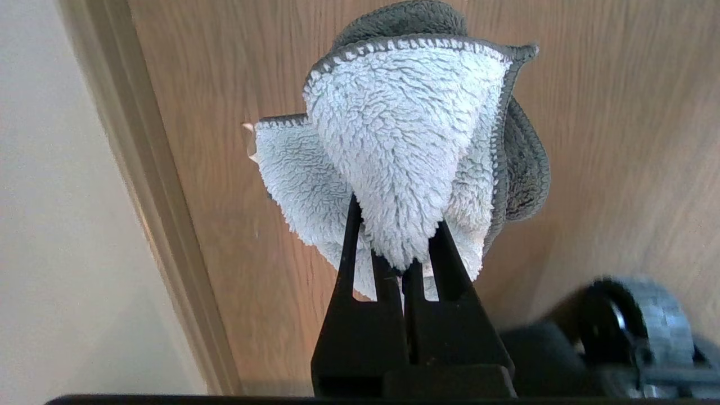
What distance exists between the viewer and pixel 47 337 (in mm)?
306

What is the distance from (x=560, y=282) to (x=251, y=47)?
52.1 centimetres

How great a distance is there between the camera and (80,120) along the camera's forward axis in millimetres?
327

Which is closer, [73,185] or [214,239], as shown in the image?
[73,185]

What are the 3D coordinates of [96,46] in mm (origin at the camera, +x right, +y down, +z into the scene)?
(-240, -149, 331)

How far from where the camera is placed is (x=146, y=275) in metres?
0.438

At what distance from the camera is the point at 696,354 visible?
1.374ft

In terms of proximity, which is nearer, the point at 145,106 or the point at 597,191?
the point at 145,106

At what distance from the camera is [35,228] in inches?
11.30

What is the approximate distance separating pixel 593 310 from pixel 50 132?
0.640m

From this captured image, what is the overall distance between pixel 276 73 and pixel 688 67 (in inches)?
16.95

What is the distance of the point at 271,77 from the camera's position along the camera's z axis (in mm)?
397

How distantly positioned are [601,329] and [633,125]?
26.0 centimetres

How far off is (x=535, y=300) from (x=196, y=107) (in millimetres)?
546

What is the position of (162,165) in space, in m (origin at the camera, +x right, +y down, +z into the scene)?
(-0.233, -0.052, 0.431)

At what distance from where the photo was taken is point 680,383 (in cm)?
36.3

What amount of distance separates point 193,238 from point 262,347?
0.255 m

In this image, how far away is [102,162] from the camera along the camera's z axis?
14.03 inches

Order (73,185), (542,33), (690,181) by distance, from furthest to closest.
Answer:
(690,181)
(542,33)
(73,185)

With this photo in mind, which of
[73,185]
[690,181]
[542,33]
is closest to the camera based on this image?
[73,185]

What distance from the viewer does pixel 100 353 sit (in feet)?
1.215

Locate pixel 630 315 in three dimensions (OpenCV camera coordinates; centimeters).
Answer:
(33.0, 13.0, 44.3)

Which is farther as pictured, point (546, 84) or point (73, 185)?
point (546, 84)
